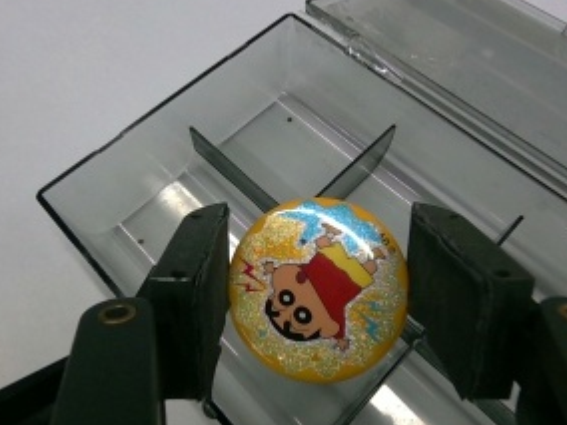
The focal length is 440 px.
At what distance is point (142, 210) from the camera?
0.189 m

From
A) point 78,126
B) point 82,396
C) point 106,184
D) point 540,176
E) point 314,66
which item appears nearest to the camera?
point 82,396

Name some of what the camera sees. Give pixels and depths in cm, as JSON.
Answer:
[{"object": "round yellow badge", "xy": [318, 290], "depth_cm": 8.8}]

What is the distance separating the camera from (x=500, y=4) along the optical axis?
0.236 meters

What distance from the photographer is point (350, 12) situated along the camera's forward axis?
0.183m

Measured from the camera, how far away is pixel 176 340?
0.071 m

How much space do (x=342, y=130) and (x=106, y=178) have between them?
105 mm

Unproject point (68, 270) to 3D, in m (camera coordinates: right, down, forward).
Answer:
(-0.089, 0.024, 0.179)

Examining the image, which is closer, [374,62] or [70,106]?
[374,62]

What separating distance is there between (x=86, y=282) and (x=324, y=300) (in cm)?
12.6

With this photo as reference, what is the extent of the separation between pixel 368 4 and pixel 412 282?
153mm

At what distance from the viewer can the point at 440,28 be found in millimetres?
228

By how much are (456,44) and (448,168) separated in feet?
0.294

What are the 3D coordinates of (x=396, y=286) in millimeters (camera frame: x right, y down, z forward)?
(24, 15, 91)

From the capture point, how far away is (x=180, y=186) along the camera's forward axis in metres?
0.193

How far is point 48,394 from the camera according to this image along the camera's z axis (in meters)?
0.064

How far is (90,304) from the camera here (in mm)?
172

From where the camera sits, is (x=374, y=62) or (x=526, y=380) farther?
(x=374, y=62)
